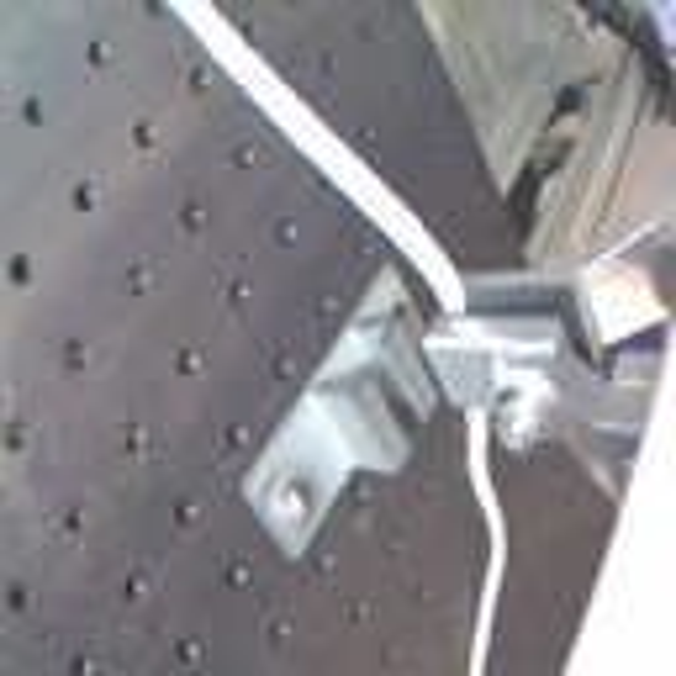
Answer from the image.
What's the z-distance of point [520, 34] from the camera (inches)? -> 20.1 in
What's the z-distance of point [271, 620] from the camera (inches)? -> 7.2 in
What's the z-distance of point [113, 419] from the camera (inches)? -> 6.1 in
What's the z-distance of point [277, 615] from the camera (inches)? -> 7.2 in
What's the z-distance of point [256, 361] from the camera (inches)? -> 7.2 in
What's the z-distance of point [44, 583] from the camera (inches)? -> 5.5 in
